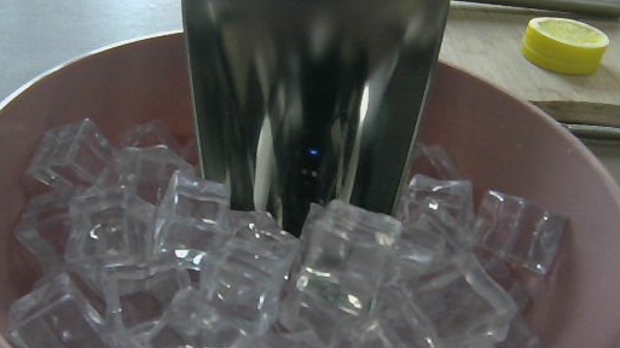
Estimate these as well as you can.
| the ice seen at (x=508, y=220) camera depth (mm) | 202 |
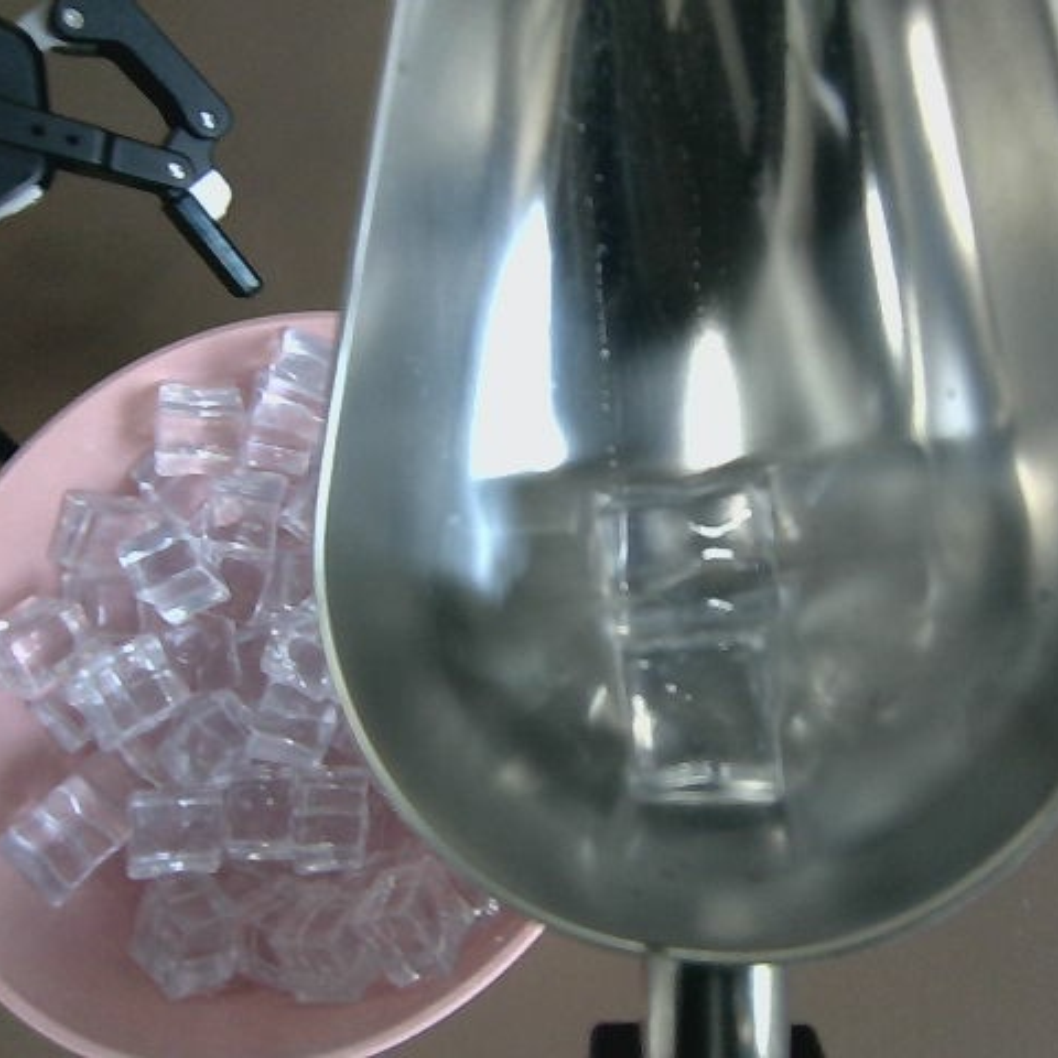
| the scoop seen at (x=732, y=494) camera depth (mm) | 147 |
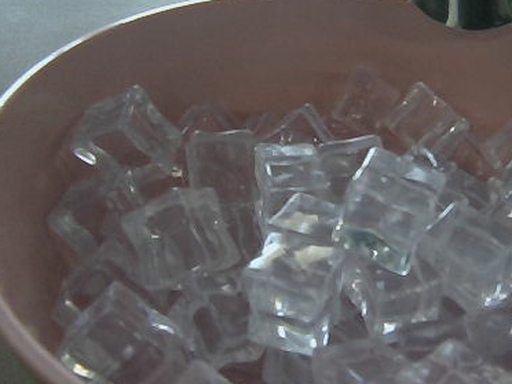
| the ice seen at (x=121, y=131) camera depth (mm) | 196 |
